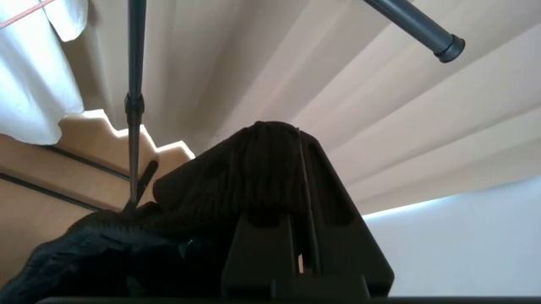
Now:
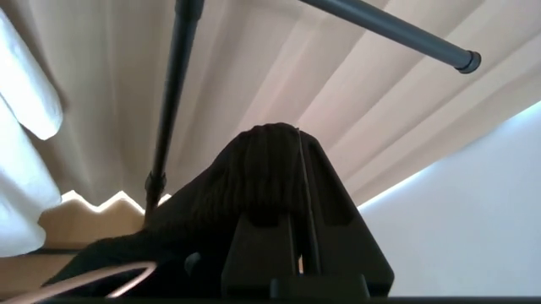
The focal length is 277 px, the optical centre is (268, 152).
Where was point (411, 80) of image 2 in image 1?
[442, 90]
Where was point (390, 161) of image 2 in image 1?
[404, 177]
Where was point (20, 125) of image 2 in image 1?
[49, 23]
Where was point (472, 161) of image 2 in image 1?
[493, 205]
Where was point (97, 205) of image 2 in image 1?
[117, 129]
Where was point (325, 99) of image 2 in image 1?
[344, 85]
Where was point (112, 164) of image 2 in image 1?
hidden
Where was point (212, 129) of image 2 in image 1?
[228, 86]
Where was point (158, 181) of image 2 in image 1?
[137, 101]
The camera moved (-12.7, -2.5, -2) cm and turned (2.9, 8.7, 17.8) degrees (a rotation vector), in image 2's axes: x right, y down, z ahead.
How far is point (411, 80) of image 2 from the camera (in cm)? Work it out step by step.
Same point in image 1: (442, 90)
Lens distortion: small
Without the rotation = (442, 90) rotated by (-2.9, -8.7, -17.8) degrees = (365, 69)
Shift in x = 365 - 411 = -46 px
Pixels from centre = 365 - 268 = 97 px
Depth = (focal length * move right - pixels from centre * move ahead) / shift = (277 * (-12.7) - 97 * (-2)) / (-46) = (-3517.9 - (-194)) / (-46) = -3323.9 / (-46) = 72.3 cm
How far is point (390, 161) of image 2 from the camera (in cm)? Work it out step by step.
Same point in image 1: (404, 177)
Lens distortion: small
Without the rotation = (404, 177) rotated by (-2.9, -8.7, -17.8) degrees = (359, 155)
Shift in x = 359 - 390 = -31 px
Pixels from centre = 359 - 268 = 91 px
Depth = (focal length * move right - pixels from centre * move ahead) / shift = (277 * (-12.7) - 91 * (-2)) / (-31) = (-3517.9 - (-182)) / (-31) = -3335.9 / (-31) = 107.6 cm
